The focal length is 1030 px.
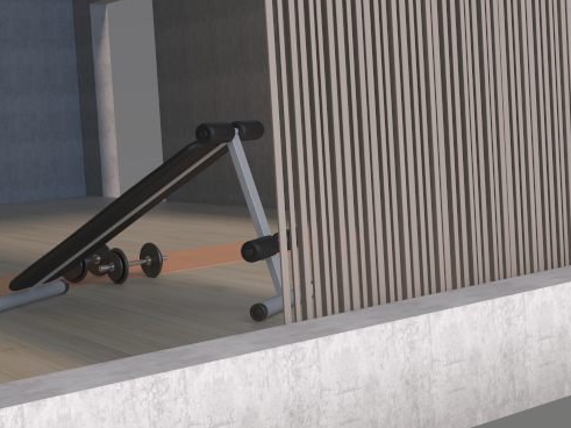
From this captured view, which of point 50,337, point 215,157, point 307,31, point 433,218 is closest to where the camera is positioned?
point 307,31

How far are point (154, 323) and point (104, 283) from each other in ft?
3.86

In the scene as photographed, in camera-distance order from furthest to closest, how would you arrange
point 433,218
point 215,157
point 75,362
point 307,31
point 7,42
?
point 7,42
point 215,157
point 75,362
point 433,218
point 307,31

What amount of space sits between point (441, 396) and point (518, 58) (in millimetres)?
1021

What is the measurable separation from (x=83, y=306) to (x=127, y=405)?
247cm

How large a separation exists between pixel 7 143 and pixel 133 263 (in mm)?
6479

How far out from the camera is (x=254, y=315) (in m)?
3.88

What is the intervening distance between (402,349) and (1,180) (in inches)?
364

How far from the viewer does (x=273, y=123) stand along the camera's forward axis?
2.48 meters

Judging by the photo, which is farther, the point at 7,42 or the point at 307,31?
the point at 7,42

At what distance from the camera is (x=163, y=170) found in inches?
160

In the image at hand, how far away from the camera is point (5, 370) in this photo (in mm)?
3396

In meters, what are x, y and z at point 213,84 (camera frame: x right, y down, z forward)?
(-0.63, -1.14, 9.08)

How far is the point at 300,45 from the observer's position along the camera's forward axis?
251 cm

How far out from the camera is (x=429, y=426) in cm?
252

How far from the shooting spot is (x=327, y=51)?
2579 mm

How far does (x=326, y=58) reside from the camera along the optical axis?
2.60 meters

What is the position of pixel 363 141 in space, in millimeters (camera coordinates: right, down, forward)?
(200, -186, 2632)

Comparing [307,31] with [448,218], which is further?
[448,218]

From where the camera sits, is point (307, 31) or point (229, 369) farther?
point (307, 31)

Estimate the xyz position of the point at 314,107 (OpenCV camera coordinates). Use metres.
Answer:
(0.07, -0.26, 2.55)

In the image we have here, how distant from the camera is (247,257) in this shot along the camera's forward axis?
390 centimetres

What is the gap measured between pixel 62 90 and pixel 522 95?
356 inches
